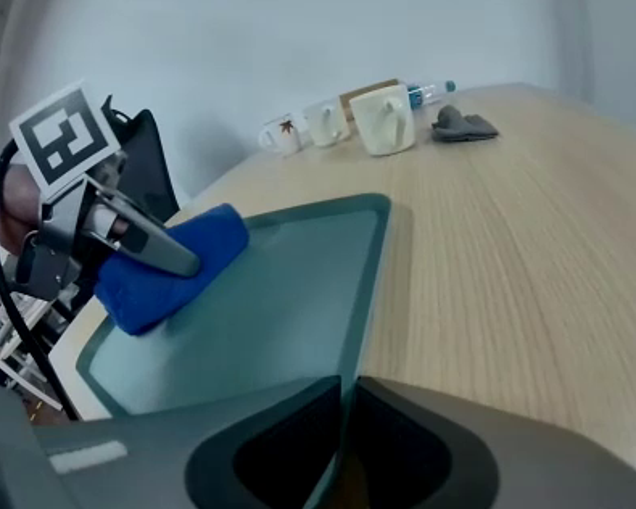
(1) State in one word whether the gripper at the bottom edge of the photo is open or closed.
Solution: Closed
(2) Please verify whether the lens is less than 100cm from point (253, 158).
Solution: yes
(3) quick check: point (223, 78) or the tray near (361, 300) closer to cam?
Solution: the tray near (361, 300)
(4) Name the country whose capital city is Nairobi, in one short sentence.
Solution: Nairobi is the capital of Kenya.
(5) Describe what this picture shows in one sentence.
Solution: A gripper in the foreground is at the edge of a green tray on a light wooden table while another gripper holds a blue cloth over the tray, with white mugs, a bottle and a grey cloth farther back.
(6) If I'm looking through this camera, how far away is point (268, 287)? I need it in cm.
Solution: 18.5cm
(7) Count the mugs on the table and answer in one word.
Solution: Three
